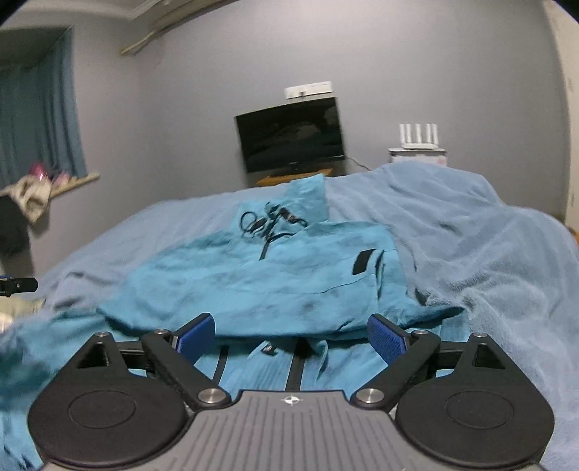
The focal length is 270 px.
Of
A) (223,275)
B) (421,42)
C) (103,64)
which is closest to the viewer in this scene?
(223,275)

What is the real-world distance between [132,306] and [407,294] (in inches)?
18.22

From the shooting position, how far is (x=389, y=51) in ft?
4.761

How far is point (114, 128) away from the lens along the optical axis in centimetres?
194.3

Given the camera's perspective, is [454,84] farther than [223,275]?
Yes

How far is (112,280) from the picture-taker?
56.1cm

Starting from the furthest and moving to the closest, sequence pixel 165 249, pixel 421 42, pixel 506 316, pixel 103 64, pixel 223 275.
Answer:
pixel 103 64 → pixel 421 42 → pixel 165 249 → pixel 223 275 → pixel 506 316

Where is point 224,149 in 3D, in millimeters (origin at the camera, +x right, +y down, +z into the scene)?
(-577, -890, 2150)

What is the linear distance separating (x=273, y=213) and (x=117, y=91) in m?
2.472

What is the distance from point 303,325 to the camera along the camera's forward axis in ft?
1.102

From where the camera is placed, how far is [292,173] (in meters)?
1.972

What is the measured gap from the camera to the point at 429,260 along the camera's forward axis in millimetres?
438

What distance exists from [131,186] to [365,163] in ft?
6.900

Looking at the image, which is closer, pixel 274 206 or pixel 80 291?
pixel 80 291

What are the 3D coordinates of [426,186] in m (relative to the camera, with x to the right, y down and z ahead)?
(0.414, -0.204, 0.733)

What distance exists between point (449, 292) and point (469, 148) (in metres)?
1.813

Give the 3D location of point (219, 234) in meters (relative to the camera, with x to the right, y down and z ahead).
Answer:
(-0.190, -0.048, 0.699)

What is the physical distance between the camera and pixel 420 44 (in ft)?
4.421

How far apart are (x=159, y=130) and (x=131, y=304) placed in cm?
244.5

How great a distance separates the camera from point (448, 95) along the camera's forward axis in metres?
1.452

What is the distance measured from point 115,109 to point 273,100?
1.555m

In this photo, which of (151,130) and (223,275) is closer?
(223,275)

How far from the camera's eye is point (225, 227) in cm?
81.0
